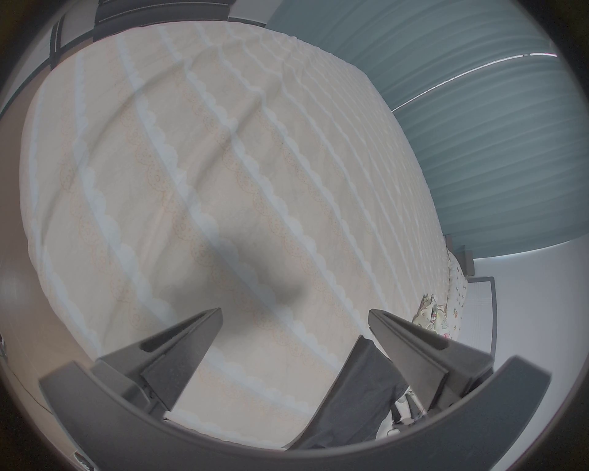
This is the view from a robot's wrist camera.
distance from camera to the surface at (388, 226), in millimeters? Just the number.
332
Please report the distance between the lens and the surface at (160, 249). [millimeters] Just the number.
105
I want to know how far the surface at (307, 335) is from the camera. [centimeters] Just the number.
16.9
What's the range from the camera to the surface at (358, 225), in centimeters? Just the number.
25.9
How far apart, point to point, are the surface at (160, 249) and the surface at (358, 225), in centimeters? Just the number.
26.7
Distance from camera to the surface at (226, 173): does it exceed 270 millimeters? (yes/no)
No.
